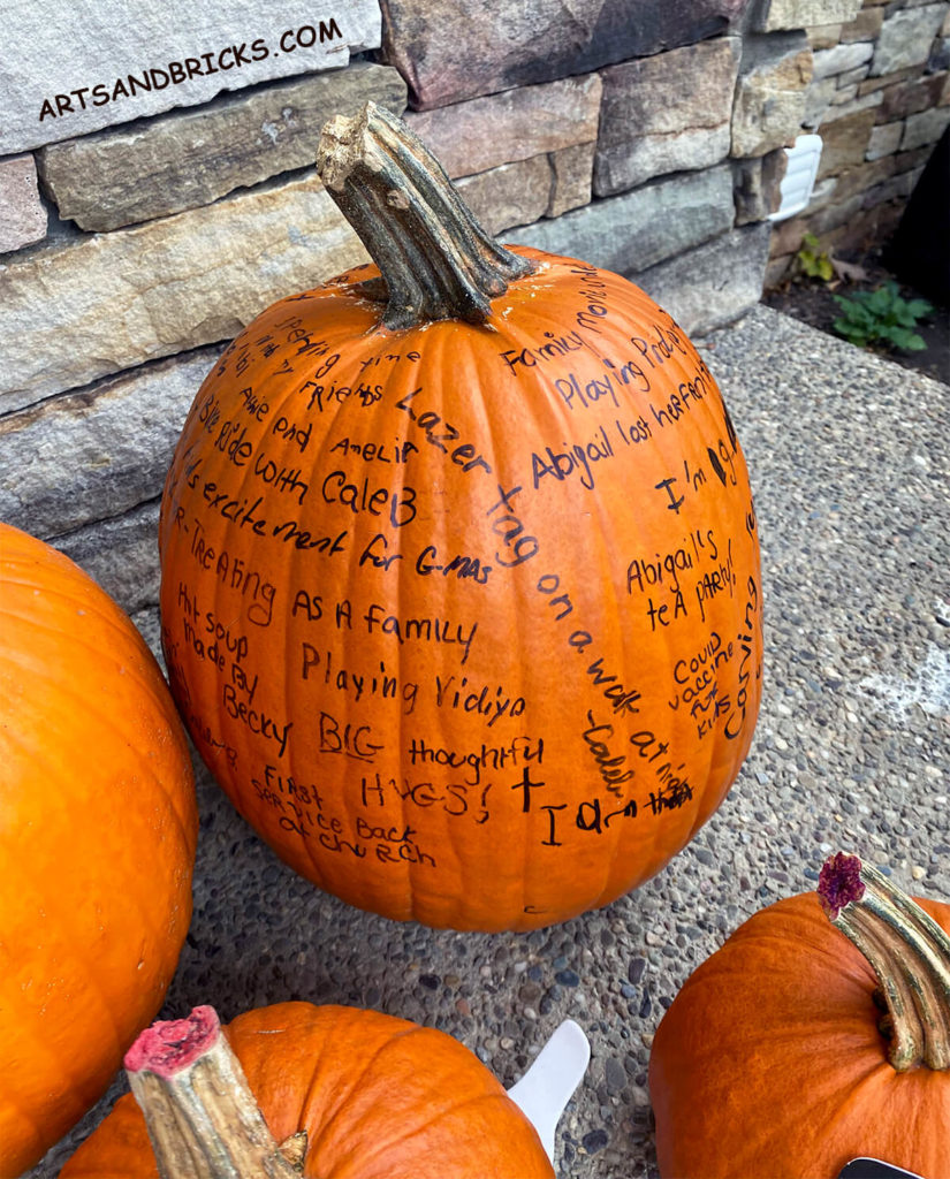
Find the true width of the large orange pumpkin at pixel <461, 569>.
28.3 cm
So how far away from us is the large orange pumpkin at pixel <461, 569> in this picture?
61.7 cm
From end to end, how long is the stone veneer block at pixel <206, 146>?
23.3 cm
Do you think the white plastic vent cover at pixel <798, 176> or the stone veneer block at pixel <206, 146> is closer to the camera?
the stone veneer block
